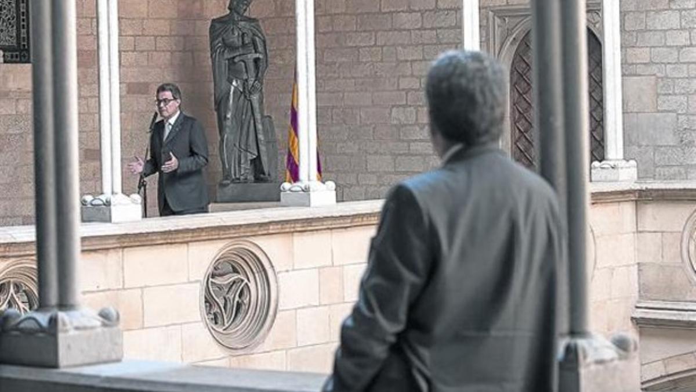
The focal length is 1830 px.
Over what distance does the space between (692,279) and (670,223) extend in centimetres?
45

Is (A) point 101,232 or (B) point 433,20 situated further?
(B) point 433,20

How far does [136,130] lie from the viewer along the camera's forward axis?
16234 millimetres

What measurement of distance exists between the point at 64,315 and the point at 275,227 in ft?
20.6

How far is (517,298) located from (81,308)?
6.74ft

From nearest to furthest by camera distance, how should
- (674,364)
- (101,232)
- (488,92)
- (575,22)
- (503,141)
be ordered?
(488,92)
(575,22)
(101,232)
(674,364)
(503,141)

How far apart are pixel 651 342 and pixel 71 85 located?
9.31 m

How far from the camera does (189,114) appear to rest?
16.8 metres

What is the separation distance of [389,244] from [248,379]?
1.39m

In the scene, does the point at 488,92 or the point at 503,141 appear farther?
the point at 503,141

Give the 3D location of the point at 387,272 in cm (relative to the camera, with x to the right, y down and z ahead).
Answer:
(7, 13, 311)

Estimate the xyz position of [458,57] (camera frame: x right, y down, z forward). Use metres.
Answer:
(0.19, -0.24, 3.17)

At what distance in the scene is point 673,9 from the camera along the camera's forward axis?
587 inches

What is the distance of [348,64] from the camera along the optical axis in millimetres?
16812

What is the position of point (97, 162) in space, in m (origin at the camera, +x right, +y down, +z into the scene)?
(-2.16, -0.28, 15.75)

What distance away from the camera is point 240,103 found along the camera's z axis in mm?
14867

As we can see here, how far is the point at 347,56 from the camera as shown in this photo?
1683 cm

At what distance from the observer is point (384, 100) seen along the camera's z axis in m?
16.7

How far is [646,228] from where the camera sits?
45.0ft

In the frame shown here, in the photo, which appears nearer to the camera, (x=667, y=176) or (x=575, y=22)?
(x=575, y=22)

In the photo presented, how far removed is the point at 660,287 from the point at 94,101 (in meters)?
5.21

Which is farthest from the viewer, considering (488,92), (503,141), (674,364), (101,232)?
(503,141)

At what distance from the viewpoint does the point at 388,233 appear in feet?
10.2
